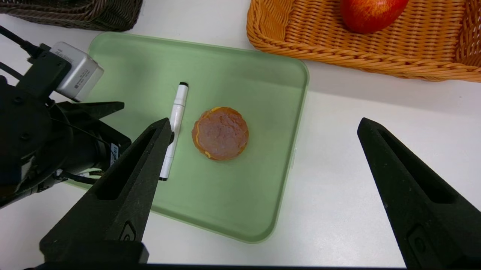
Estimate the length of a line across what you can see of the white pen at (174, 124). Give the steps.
Real span ≈ 15.4 cm
Edges: (162, 180), (184, 82)
Span in the image = √((184 − 162)² + (180 − 82)²) = 100 px
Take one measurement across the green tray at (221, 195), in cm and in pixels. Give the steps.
Real span ≈ 27.4 cm
Edges: (166, 215), (203, 44)
Span in the image = √((203 − 166)² + (215 − 44)²) = 175 px
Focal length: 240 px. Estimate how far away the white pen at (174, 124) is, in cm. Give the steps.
Distance = focal length × real span ÷ span in the image = 240 × 15.4 ÷ 100 = 37.0 cm
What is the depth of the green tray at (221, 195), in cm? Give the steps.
Distance = focal length × real span ÷ span in the image = 240 × 27.4 ÷ 175 = 37.6 cm
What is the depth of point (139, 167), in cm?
8.5
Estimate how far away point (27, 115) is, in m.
0.190
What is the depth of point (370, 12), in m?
0.284
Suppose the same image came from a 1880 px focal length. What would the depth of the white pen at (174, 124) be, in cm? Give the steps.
Distance = focal length × real span ÷ span in the image = 1880 × 15.4 ÷ 100 = 289.5 cm
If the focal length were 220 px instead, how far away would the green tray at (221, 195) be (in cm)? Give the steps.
Distance = focal length × real span ÷ span in the image = 220 × 27.4 ÷ 175 = 34.4 cm
